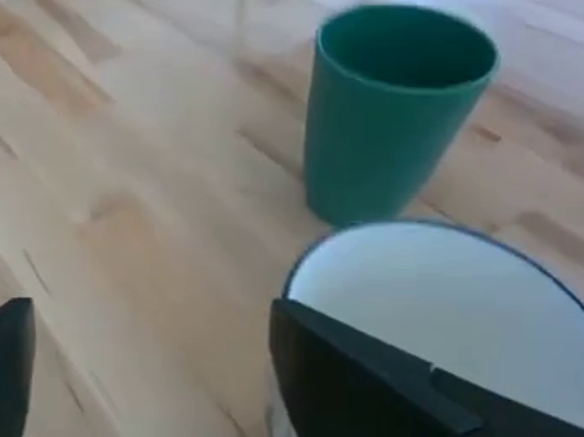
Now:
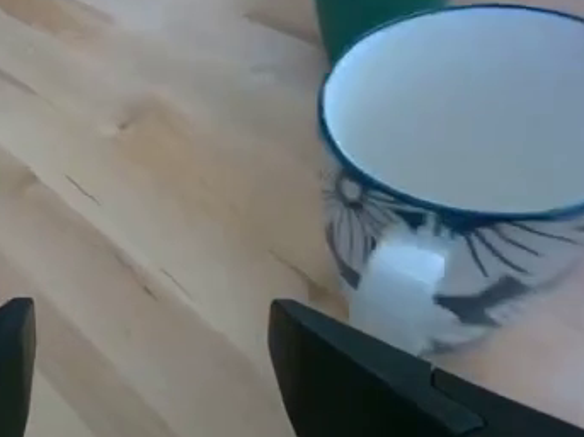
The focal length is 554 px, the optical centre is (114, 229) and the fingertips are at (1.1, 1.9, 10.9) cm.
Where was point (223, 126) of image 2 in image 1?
[195, 242]
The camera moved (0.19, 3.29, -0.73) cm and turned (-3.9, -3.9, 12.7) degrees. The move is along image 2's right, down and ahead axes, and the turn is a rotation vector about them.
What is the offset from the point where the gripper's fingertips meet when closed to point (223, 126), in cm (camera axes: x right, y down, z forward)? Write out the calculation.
Same point in image 1: (195, 242)
Lens distortion: small
Without the rotation = (195, 242) rotated by (3.9, 3.9, -12.7) degrees = (231, 182)
Disparity in y = 182 - 126 = 56 px
Pixels from centre = 182 - 229 = -47 px
Depth = (focal length * move down - pixels from centre * move ahead) / disparity = (554 * 3.29 - (-47) * (-0.73)) / 56 = (1822.66 - 34.31) / 56 = 1788.35 / 56 = 31.9 cm
Right of the camera = (x - centre x) * depth / focal length = (223 - 114) * 31.9 / 554 = 6.3 cm
Down from the camera = (y - centre y) * depth / focal length = (126 - 229) * 31.9 / 554 = -5.9 cm
From the fingertips = (right, down, depth) - fingertips = (6.3, -5.9, 31.9) - (1.1, 1.9, 10.9) = (5.2, -7.8, 21.0) cm
Would the fingertips close on that exact spot? no
